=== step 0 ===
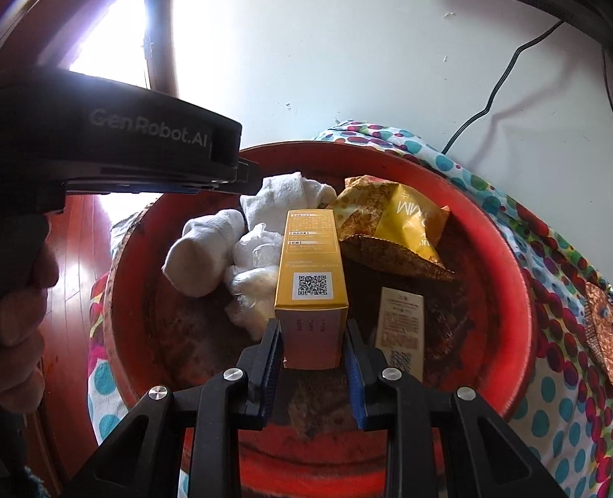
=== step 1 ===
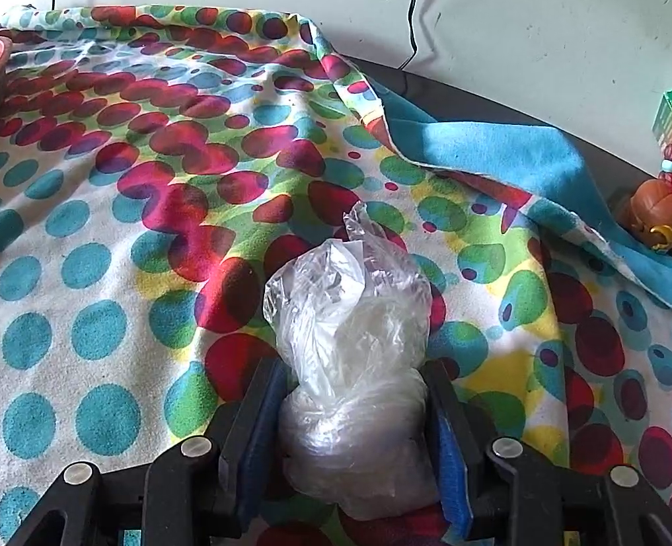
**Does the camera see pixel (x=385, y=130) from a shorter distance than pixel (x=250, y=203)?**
no

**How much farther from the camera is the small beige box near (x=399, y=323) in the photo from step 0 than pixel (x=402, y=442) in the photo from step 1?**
34 millimeters

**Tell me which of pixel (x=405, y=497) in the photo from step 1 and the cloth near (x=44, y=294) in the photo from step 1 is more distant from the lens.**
the cloth near (x=44, y=294) in the photo from step 1

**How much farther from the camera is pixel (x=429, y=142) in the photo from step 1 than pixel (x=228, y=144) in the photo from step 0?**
209 millimeters

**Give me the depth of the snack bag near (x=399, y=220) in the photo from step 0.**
about 179 millimeters

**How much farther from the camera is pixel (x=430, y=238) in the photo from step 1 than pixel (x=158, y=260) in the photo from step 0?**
53 millimeters

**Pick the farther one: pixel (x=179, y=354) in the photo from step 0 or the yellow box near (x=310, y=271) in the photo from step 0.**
pixel (x=179, y=354) in the photo from step 0

